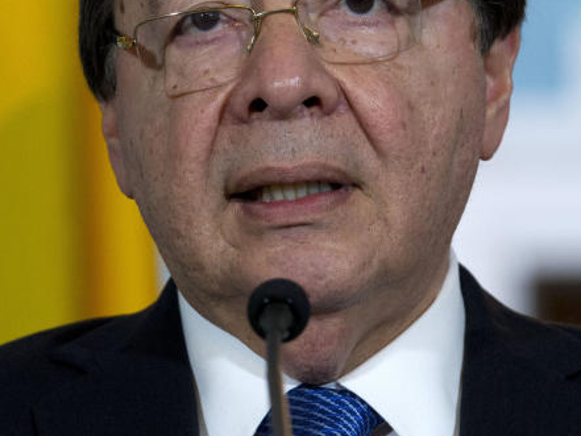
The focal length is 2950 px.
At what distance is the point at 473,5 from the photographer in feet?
10.4

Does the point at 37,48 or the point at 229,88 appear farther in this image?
the point at 37,48

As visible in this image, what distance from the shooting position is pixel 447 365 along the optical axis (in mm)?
3021

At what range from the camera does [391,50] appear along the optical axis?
2.96 metres

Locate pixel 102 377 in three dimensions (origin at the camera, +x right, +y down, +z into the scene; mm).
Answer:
(-197, 166, 3079)

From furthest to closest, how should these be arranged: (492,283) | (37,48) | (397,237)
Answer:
(492,283) → (37,48) → (397,237)

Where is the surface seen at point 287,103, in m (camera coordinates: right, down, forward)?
(0.00, -0.11, 2.80)

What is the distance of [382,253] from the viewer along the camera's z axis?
2846 mm

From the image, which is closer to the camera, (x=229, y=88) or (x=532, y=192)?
(x=229, y=88)

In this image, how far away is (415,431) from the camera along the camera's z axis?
2892 millimetres

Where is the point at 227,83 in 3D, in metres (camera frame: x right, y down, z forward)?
(-0.06, -0.13, 2.93)

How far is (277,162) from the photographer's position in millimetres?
2805

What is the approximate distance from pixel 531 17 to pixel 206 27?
5.01 metres

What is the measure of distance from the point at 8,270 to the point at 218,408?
1.20 metres

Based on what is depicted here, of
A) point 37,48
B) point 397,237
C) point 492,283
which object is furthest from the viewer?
point 492,283

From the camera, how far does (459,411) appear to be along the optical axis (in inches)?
117

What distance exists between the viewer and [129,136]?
3.13 meters

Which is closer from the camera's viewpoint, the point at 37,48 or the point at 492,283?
the point at 37,48

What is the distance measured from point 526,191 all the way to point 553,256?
0.69ft

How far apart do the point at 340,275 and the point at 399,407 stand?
19 centimetres

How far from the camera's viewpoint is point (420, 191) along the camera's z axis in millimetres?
2904

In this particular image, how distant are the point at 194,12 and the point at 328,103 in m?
0.23

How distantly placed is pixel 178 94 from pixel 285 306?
2.34 feet
